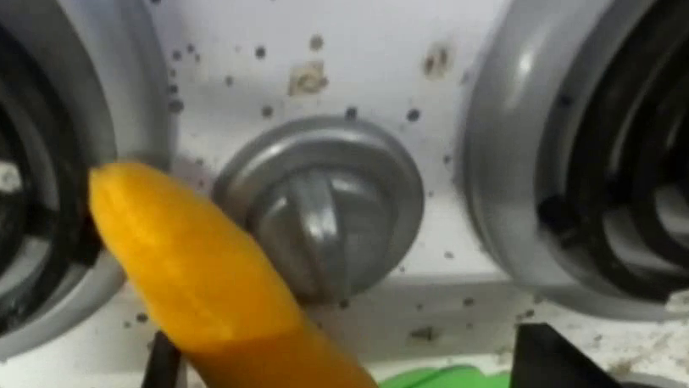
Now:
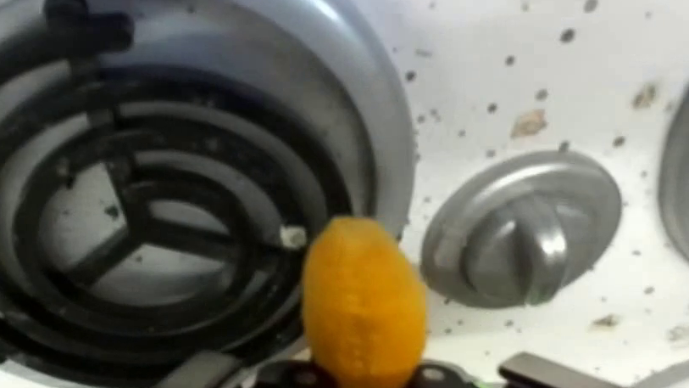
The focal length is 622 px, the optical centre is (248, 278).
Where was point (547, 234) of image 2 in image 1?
[334, 216]
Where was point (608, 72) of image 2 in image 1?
[390, 23]
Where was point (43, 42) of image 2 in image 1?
out of view
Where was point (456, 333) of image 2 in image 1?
hidden
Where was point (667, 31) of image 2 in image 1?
out of view
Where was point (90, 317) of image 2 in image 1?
out of view
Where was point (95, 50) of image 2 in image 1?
out of view
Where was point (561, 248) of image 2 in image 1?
[345, 234]
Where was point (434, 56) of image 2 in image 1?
out of view
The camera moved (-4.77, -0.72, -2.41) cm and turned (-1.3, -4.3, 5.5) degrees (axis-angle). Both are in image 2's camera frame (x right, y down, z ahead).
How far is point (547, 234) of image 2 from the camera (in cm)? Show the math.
Same point in image 1: (334, 216)
Lens distortion: small
Without the rotation = (334, 216) rotated by (1.3, 4.3, -5.5) degrees = (375, 190)
Disparity in x = 375 - 547 = -172 px
Pixels from centre = 375 - 248 = 127 px
Depth = (focal length × move right - pixels from centre × move ahead) / disparity = (622 × (-4.77) - 127 × (-2.41)) / (-172) = (-2966.94 - (-306.07)) / (-172) = -2660.87 / (-172) = 15.5 cm
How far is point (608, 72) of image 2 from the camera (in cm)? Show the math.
Same point in image 1: (390, 23)
Lens distortion: small
Without the rotation = (390, 23) rotated by (1.3, 4.3, -5.5) degrees = (415, -14)
Disparity in x = 415 - 608 = -193 px
Pixels from centre = 415 - 248 = 167 px
Depth = (focal length × move right - pixels from centre × move ahead) / disparity = (622 × (-4.77) - 167 × (-2.41)) / (-193) = (-2966.94 - (-402.47)) / (-193) = -2564.47 / (-193) = 13.3 cm
